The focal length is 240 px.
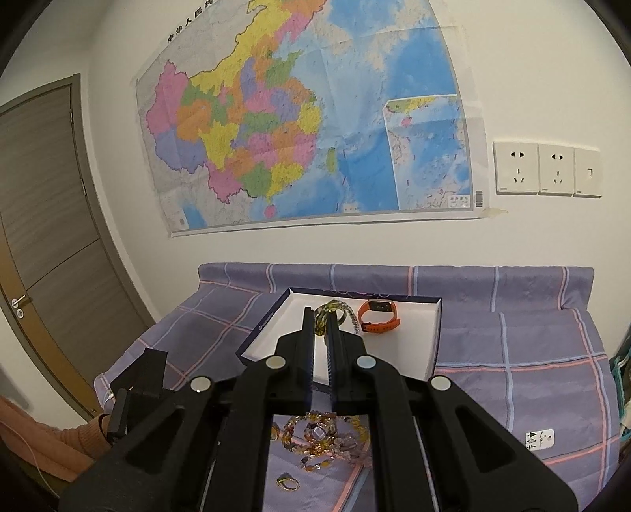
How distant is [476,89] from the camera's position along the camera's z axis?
9.85 inches

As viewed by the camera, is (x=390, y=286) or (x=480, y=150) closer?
(x=480, y=150)

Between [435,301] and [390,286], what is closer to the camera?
[435,301]

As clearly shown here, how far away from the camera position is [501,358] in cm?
24.5

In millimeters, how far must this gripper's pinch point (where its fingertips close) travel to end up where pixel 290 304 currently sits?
375

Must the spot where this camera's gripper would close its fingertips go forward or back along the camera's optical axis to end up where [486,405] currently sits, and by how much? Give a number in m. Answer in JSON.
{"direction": "forward", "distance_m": 0.070}

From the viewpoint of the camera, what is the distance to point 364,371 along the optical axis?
7.2 cm

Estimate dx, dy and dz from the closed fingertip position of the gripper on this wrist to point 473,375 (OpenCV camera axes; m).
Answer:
(0.208, 0.128, 0.116)

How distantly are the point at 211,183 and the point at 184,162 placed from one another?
0.429ft

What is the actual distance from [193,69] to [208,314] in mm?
629

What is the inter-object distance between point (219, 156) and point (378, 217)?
1.313 feet

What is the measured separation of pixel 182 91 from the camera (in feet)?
1.540

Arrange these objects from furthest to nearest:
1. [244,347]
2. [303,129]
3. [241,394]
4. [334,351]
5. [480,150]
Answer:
[303,129] → [244,347] → [480,150] → [334,351] → [241,394]

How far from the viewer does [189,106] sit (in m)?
0.483

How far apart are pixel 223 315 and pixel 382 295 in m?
0.355

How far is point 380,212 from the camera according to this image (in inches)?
16.84

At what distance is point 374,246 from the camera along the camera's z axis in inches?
18.47

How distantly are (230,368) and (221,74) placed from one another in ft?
2.014

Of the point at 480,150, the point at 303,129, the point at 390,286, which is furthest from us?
the point at 390,286

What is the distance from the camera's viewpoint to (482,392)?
21.8 cm

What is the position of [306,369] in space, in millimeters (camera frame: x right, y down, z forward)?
(-4, 40, 78)

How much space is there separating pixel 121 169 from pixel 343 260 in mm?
1084

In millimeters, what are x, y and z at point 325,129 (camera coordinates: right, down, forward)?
(13, -221, 392)

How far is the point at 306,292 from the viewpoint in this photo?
48.4cm

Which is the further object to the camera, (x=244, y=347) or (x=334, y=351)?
(x=244, y=347)

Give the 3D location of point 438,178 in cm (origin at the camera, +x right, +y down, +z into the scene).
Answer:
(20.0, -12.5, 35.2)

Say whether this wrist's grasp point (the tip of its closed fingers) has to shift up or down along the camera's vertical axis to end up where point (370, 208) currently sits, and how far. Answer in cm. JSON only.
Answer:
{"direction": "up", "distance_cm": 12.0}
